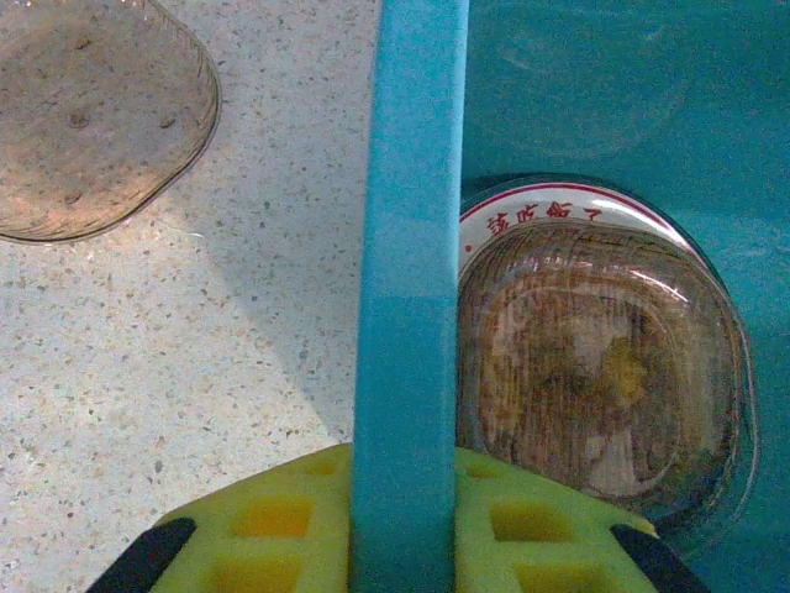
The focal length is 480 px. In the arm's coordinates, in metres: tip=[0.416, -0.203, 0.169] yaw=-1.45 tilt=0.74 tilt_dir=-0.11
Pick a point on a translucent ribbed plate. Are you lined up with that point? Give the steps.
Translucent ribbed plate: pixel (111, 87)
Where the gripper would land if lowered vertically: (401, 472)
Offset right in the picture ≈ -0.132 m
Offset up in the picture ≈ 0.185 m
Picture right, in the arm's axes = (cos(yaw), sin(yaw)) = (cos(-1.45), sin(-1.45)) = (0.121, -0.993)
Picture up, in the arm's axes = (-sin(yaw), cos(yaw)) = (0.993, 0.121)
Move = offset right × picture right + offset up × picture up = -0.132 × (0.121, -0.993) + 0.185 × (0.993, 0.121) = (0.168, 0.153) m
Goal = tip + move = (0.416, -0.203) + (0.168, 0.153) = (0.584, -0.050) m
Distance to move = √(0.168² + 0.153²) = 0.227 m
Lined up (within 0.02 m)? 0.227 ≥ 0.02, so no
